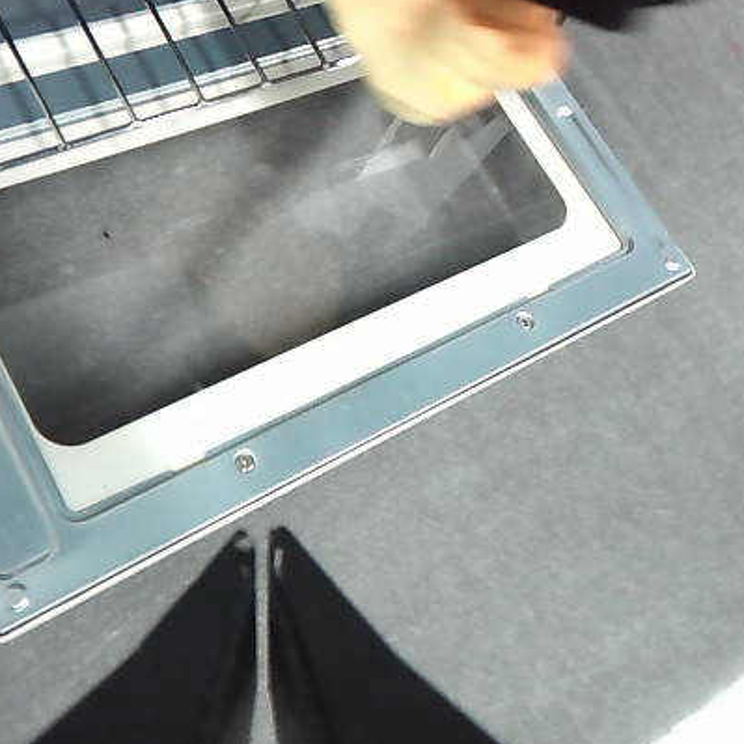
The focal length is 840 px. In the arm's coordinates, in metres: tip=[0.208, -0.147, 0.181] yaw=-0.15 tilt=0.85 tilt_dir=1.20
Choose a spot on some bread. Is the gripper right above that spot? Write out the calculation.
Bread: at (437, 34)
Going straight down, the gripper lands at: (145, 652)
Offset right in the picture ≈ 0.043 m
Offset up in the picture ≈ 0.122 m
Picture right, in the arm's axes = (cos(yaw), sin(yaw)) = (cos(-0.15), sin(-0.15)) = (0.989, -0.149)
Picture up, in the arm's axes = (-sin(yaw), cos(yaw)) = (0.149, 0.989)
Move = offset right × picture right + offset up × picture up = 0.043 × (0.989, -0.149) + 0.122 × (0.149, 0.989) = (0.061, 0.114) m
Target = tip + move = (0.208, -0.147) + (0.061, 0.114) = (0.269, -0.033) m
Distance to move = √(0.061² + 0.114²) = 0.129 m
Lined up (within 0.02 m)? 0.129 ≥ 0.02, so no
